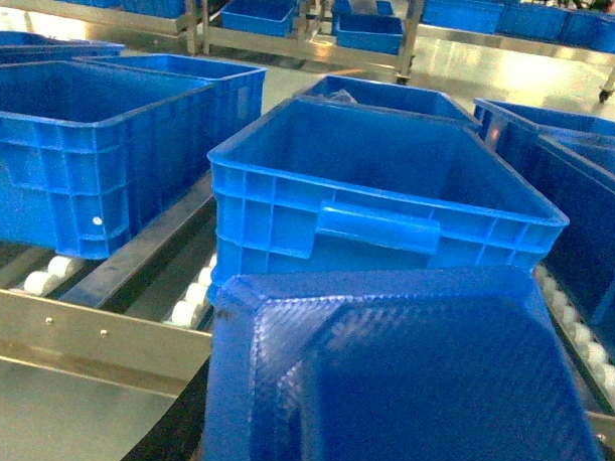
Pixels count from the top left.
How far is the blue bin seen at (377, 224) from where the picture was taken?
About 34.2 centimeters.
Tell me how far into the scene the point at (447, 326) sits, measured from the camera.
Roughly 8.0 centimeters.
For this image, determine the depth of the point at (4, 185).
Estimated at 44.9 centimeters.
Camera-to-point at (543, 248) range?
34.6 centimeters or so.
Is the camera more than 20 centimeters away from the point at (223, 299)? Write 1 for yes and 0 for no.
0
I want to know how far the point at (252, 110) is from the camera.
Maybe 108.7 centimeters.
